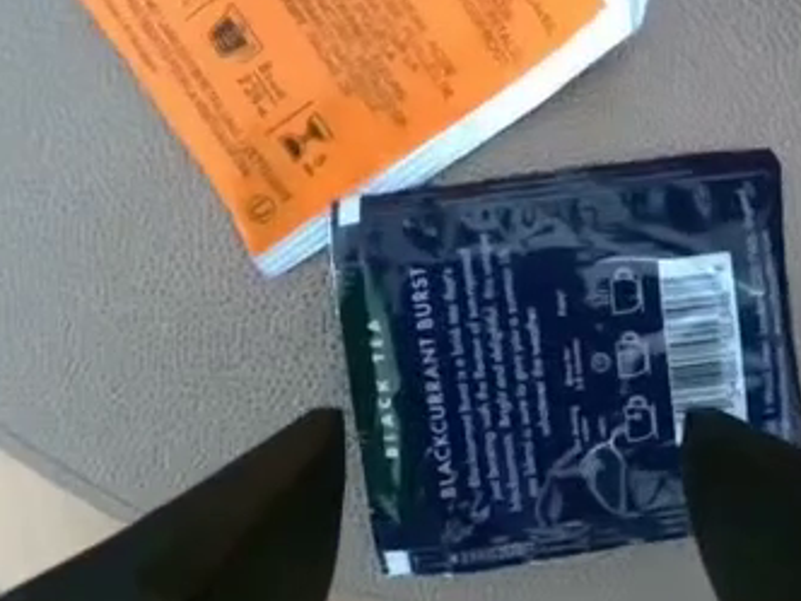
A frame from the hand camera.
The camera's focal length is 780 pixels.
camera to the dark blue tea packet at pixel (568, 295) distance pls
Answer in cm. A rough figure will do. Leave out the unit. 12
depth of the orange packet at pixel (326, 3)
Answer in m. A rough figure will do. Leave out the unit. 0.13
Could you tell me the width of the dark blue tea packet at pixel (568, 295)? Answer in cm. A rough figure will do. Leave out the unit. 7
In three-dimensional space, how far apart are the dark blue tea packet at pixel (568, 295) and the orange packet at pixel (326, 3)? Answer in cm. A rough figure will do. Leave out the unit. 6
